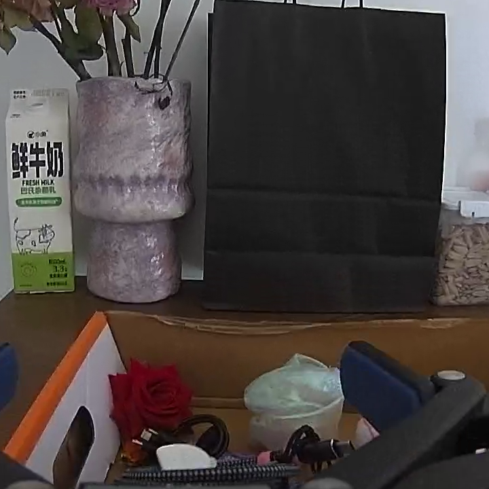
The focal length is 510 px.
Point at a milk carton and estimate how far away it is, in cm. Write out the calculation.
Position in the image: (40, 191)
Endpoints: (36, 89), (43, 292)
Span in pixels = sqrt((43 - 36)**2 + (292 - 89)**2) = 203 px
Actual span ~ 23.5 cm
Depth = focal length * actual span / span in pixels = 510 * 23.5 / 203 = 59.0 cm
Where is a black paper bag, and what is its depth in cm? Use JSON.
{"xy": [325, 161], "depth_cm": 50.5}
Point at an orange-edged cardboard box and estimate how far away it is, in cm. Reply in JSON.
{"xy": [320, 327], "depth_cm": 32.9}
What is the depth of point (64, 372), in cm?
25.8
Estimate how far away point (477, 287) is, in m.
0.518
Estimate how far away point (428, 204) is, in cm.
49.2
